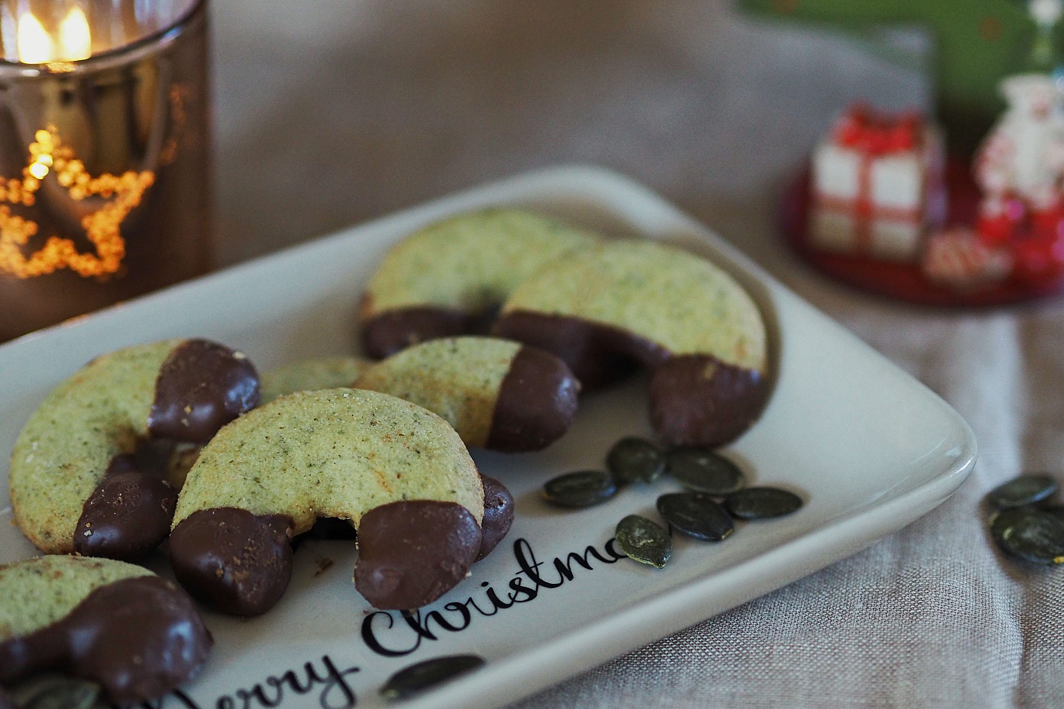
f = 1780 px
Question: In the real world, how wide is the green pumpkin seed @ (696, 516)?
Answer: 0.7 centimetres

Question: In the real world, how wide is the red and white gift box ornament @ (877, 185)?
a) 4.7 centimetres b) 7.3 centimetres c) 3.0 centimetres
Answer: c

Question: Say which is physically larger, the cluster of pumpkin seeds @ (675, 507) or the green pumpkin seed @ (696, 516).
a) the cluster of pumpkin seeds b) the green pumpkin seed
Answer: a

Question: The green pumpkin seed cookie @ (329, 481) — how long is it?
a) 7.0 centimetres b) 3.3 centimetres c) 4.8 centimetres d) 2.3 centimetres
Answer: c

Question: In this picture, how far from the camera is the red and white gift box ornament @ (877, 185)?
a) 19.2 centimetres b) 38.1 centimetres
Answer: b

